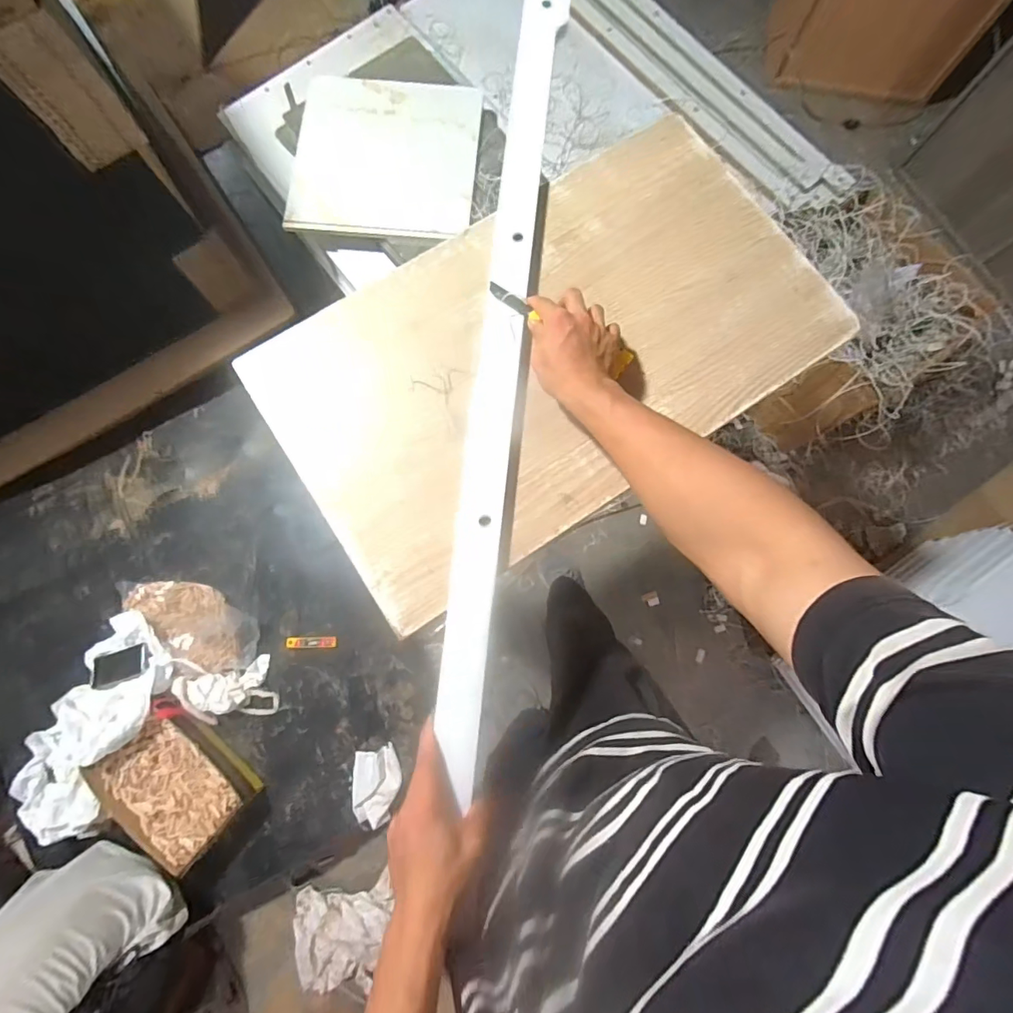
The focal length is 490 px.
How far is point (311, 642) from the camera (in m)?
1.31
